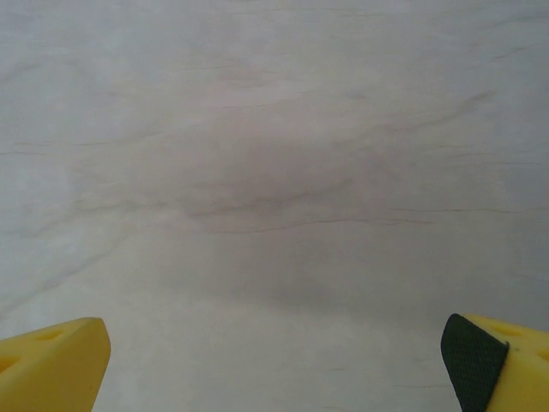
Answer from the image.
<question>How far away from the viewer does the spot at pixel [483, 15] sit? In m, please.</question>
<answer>0.205 metres</answer>
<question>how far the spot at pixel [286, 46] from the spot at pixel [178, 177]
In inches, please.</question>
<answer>4.1 inches</answer>
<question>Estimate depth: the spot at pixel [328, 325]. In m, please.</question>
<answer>0.163 metres</answer>
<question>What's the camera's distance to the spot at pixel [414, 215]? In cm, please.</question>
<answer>17.4 centimetres</answer>
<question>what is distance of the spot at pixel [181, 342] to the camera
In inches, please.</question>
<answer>6.5 inches</answer>
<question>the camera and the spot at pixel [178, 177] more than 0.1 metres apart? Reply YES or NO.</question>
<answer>YES</answer>
